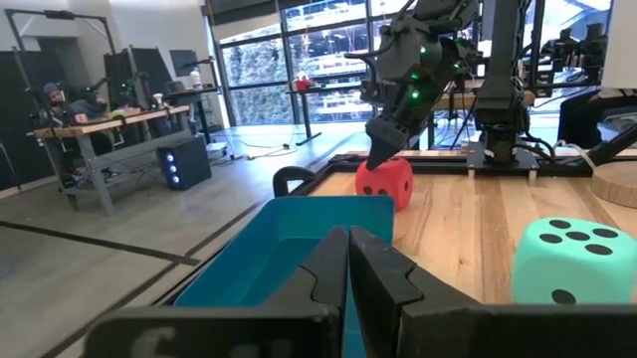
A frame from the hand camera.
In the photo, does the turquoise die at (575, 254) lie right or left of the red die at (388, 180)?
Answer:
right
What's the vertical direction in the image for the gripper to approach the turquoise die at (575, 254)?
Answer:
down
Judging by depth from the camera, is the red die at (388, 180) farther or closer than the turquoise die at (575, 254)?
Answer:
farther
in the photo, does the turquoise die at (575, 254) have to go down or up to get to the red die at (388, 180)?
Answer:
up
